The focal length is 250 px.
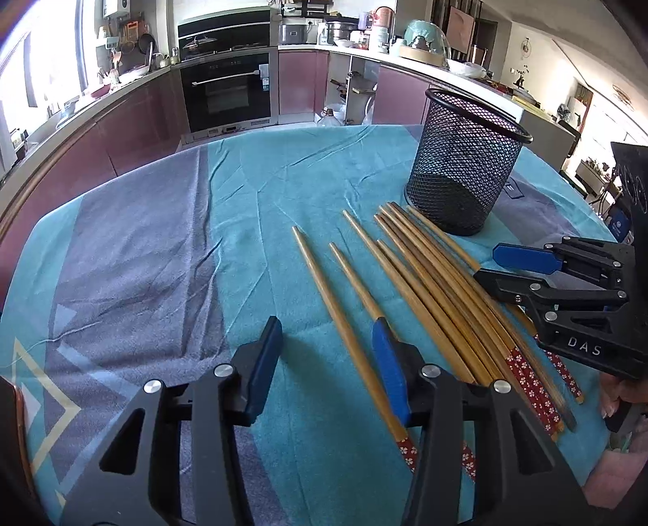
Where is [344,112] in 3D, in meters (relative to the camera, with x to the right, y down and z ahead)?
(0.128, -1.063, 1.559)

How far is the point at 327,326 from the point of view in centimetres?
13.0

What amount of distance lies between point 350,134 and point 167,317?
268 millimetres

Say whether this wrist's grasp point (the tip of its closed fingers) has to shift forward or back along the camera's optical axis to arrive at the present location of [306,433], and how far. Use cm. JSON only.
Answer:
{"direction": "back", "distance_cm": 3.7}

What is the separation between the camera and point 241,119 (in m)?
1.88

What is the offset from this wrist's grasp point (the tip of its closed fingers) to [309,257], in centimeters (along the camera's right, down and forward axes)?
(-1.1, -3.7, 2.5)

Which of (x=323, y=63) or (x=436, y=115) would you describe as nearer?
(x=436, y=115)

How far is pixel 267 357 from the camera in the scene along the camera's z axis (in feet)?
0.30

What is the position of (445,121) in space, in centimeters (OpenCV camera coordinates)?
(7.9, -9.3, 13.3)

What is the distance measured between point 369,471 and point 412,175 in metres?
0.21

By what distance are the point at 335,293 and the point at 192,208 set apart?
0.446 feet

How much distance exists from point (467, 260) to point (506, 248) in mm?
36

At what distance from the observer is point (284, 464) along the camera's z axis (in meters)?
0.08

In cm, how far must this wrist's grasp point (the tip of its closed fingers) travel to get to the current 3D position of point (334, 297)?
1.7

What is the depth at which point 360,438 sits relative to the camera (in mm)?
92

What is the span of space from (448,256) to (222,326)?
15.4 cm

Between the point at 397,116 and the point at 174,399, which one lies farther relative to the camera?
the point at 397,116

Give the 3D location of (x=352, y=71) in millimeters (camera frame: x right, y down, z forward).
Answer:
(168, -1229, 1266)

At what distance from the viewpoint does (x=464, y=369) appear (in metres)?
0.11

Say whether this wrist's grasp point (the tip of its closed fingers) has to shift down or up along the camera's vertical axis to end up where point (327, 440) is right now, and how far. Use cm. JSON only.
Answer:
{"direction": "down", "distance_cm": 4.6}

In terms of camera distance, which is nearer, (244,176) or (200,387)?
(200,387)

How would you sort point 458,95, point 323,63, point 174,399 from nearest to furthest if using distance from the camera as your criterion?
point 174,399 → point 458,95 → point 323,63

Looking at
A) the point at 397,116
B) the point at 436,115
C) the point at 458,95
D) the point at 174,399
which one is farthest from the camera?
the point at 397,116

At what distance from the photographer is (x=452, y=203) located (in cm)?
16.7

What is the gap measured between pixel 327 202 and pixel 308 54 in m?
2.19

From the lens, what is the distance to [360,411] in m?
0.10

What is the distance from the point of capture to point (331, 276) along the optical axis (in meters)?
0.15
